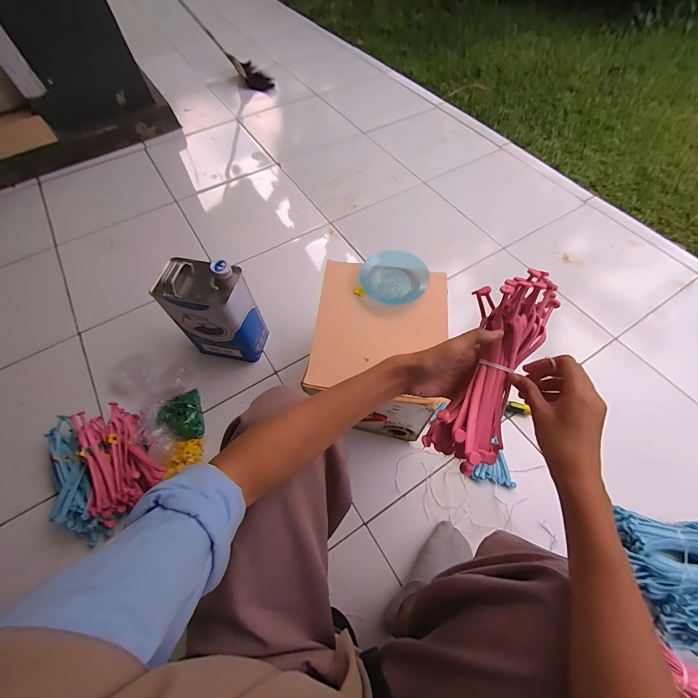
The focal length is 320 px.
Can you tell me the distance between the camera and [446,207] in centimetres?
114.0

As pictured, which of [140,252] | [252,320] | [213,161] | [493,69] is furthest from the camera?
[493,69]

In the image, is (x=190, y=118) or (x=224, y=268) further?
(x=190, y=118)

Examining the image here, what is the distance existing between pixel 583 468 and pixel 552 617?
0.405ft

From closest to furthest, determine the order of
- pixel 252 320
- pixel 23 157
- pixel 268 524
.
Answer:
pixel 268 524, pixel 252 320, pixel 23 157

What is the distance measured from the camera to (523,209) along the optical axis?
111.1cm

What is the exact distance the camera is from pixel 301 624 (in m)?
0.385

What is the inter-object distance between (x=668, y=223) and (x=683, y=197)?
0.536 feet

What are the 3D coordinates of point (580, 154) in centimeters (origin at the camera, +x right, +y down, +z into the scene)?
(112.0, -94.3, 156.1)

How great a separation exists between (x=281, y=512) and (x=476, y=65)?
2.540 m

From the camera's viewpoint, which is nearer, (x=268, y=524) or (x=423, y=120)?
(x=268, y=524)

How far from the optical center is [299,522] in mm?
372

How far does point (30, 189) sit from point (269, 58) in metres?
1.317

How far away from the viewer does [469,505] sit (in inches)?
25.62

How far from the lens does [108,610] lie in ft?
0.575

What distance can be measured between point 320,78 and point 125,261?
159.4 cm

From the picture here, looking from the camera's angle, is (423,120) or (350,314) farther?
(423,120)

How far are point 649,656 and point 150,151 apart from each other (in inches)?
67.21

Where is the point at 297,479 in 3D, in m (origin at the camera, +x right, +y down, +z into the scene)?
(-0.058, 0.149, 0.367)

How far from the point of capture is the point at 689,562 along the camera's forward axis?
1.828 feet

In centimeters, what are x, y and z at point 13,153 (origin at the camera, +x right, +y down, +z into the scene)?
(-109.2, -63.6, 105.0)

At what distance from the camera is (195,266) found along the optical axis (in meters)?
0.675

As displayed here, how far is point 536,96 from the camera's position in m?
1.762
